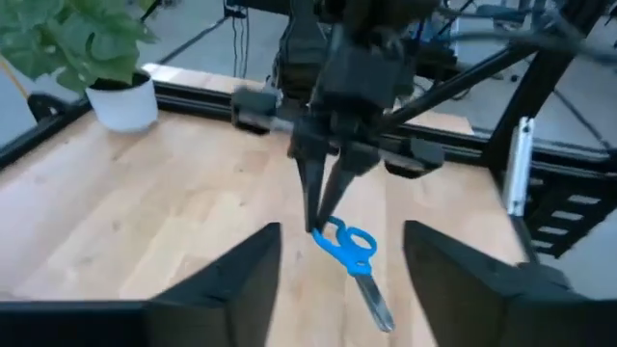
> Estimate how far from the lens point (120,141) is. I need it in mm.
507 mm
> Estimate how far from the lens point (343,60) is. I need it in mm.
212 mm
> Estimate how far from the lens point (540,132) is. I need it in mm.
2386 mm
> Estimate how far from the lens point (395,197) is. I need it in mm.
472 mm
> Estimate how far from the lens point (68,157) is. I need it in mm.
465 mm
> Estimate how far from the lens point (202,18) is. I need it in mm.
3697 mm
